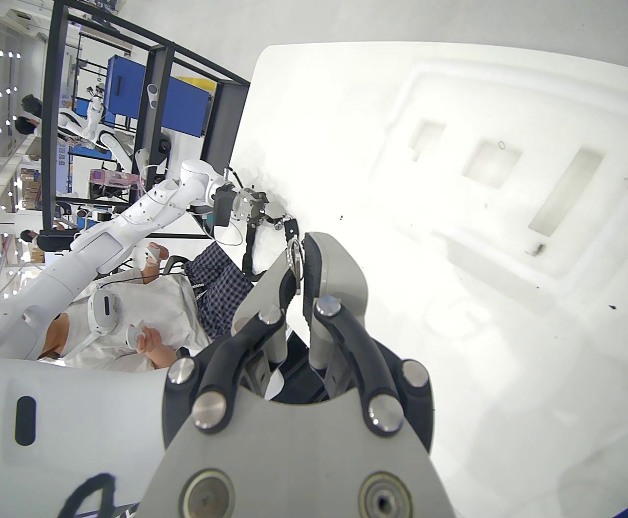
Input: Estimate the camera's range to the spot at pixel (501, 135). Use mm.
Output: 256 mm
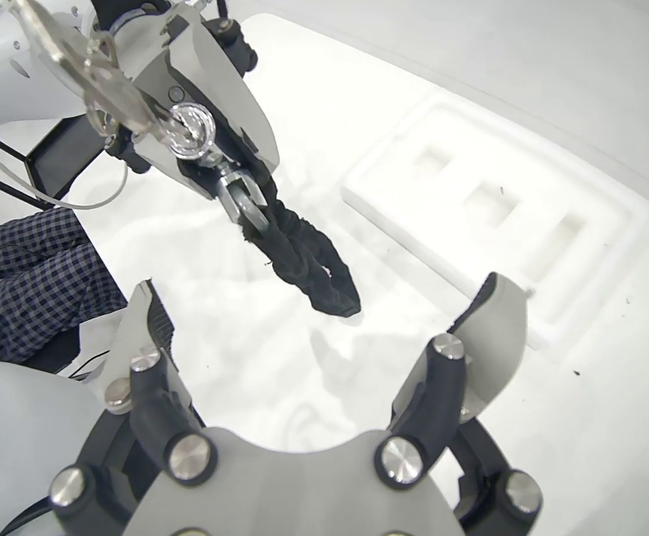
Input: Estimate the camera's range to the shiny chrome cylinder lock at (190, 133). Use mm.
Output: 91 mm
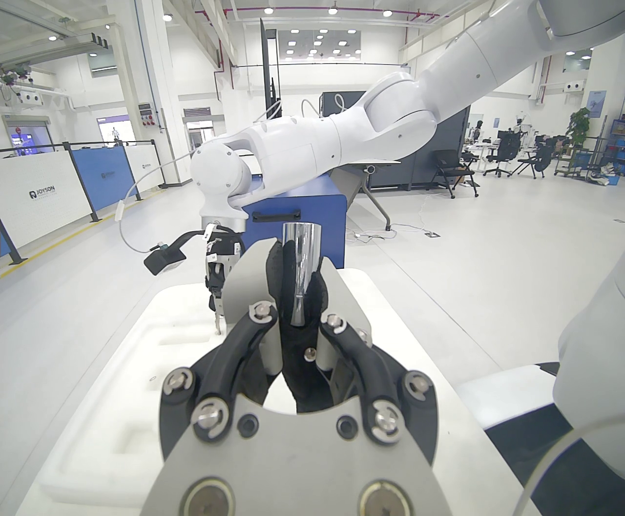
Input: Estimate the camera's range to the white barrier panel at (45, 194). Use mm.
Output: 2779 mm
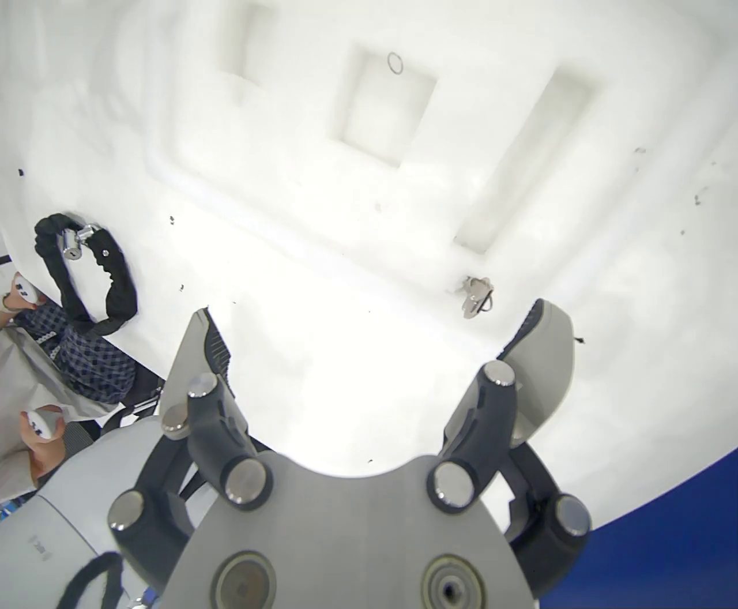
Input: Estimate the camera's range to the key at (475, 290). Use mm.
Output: 157 mm
